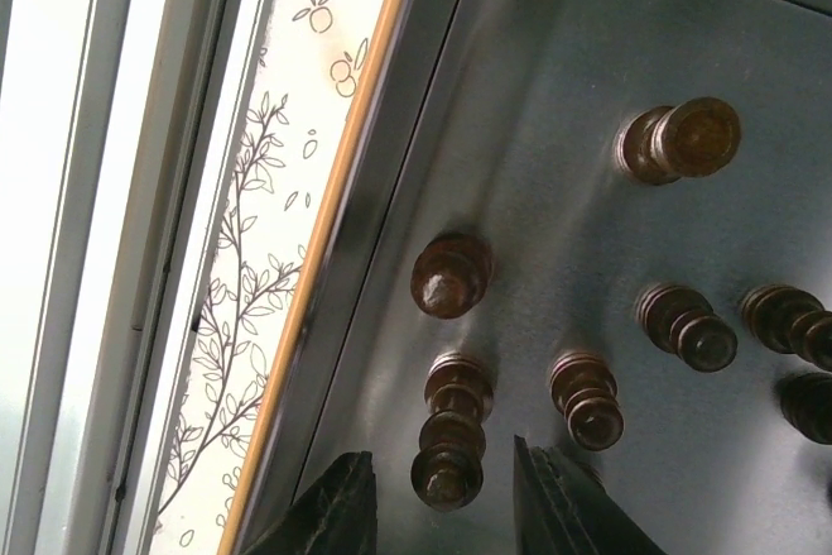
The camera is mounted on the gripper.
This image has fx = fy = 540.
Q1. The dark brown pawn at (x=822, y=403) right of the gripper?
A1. yes

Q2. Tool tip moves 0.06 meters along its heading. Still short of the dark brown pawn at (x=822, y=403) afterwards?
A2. no

